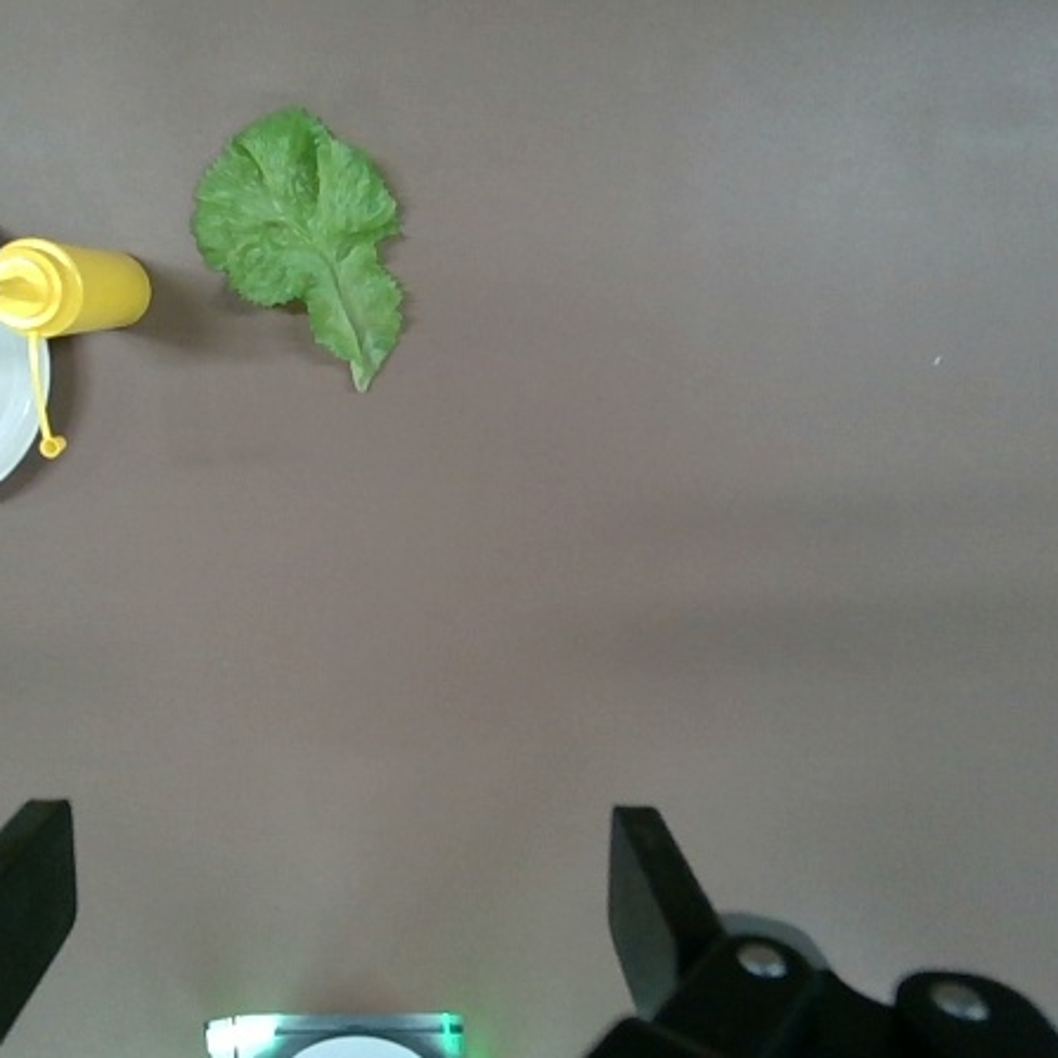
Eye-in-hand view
the green lettuce leaf near (297,211) width (real): 14.2 centimetres.
estimated depth of the green lettuce leaf near (297,211): 56.3 centimetres.
